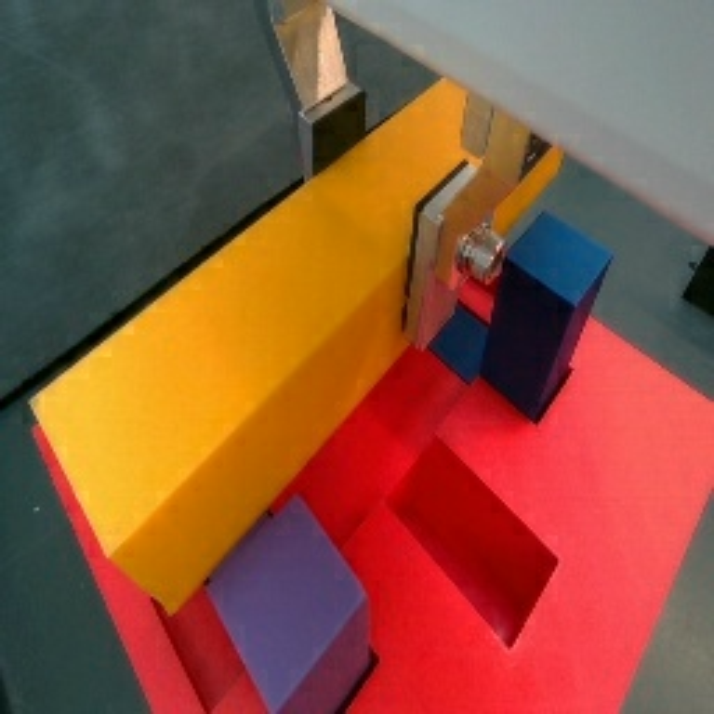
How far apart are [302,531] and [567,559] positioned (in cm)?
10.9

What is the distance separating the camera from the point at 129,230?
1.031 feet

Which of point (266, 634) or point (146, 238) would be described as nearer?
point (266, 634)

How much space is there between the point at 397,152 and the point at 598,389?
0.134m

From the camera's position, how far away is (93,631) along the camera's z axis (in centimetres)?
21.0

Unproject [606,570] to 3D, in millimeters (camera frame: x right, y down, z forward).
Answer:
(97, 59, 163)

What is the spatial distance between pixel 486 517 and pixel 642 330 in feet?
0.592

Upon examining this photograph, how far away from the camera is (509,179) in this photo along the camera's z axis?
0.330ft

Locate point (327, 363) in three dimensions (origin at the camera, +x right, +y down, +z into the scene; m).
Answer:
(-0.005, 0.001, 0.110)

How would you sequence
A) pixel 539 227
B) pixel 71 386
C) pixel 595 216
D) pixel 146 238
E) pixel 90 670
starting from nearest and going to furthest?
pixel 71 386, pixel 539 227, pixel 90 670, pixel 146 238, pixel 595 216

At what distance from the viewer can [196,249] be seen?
0.338 meters

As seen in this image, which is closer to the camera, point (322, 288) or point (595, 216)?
point (322, 288)

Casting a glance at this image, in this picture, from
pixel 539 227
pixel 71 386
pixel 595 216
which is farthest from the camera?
pixel 595 216

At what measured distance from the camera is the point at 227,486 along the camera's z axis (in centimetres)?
9.9

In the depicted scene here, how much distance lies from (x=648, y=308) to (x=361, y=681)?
0.272m

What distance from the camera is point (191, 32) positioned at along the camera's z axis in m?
0.333

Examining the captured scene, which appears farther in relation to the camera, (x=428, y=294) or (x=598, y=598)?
(x=598, y=598)

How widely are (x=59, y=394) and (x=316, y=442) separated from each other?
2.48 inches

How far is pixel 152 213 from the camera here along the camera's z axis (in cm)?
32.1

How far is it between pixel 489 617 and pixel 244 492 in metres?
0.148

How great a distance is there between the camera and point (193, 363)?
9.9 cm

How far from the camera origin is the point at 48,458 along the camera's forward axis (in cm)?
19.5

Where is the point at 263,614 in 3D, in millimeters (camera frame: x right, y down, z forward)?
(-21, 48, 108)
